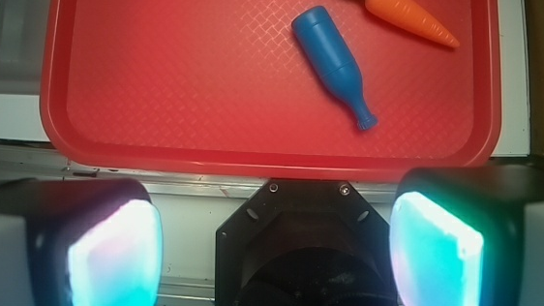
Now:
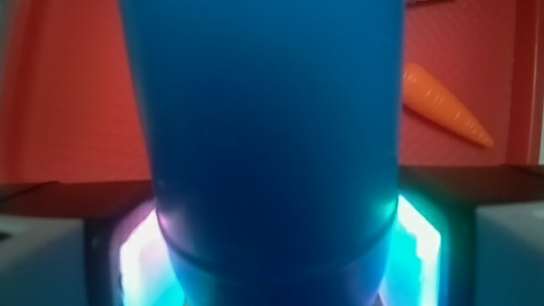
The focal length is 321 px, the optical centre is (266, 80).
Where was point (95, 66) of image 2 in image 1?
[131, 13]
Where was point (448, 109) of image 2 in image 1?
[415, 17]
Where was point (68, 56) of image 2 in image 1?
[108, 8]
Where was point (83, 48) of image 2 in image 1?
[120, 1]
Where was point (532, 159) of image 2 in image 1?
[494, 57]
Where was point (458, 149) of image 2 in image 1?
[430, 53]
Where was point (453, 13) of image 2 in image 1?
out of view
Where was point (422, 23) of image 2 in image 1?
out of view
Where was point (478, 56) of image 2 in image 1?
out of view
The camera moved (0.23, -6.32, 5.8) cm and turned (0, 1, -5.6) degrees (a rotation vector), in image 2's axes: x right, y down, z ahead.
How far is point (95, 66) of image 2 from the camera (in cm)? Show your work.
Same point in image 1: (131, 13)
Lens distortion: small
With the camera's turn undone = (131, 13) rotated by (0, -1, 5.6) degrees = (132, -1)
Parallax in y = -1 − 66 = -67 px
Pixels from centre = -1 − 80 = -81 px
Depth = (focal length × move down − pixels from centre × move ahead) / parallax = (321 × (-6.32) − (-81) × 5.8) / (-67) = (-2028.72 − (-469.8)) / (-67) = -1558.92 / (-67) = 23.3 cm
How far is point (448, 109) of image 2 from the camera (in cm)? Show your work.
Same point in image 1: (415, 17)
Lens distortion: small
With the camera's turn undone = (415, 17) rotated by (0, -1, 5.6) degrees = (414, 32)
Parallax in y = 32 − 109 = -77 px
Pixels from centre = 32 − 80 = -48 px
Depth = (focal length × move down − pixels from centre × move ahead) / parallax = (321 × (-6.32) − (-48) × 5.8) / (-77) = (-2028.72 − (-278.4)) / (-77) = -1750.32 / (-77) = 22.7 cm
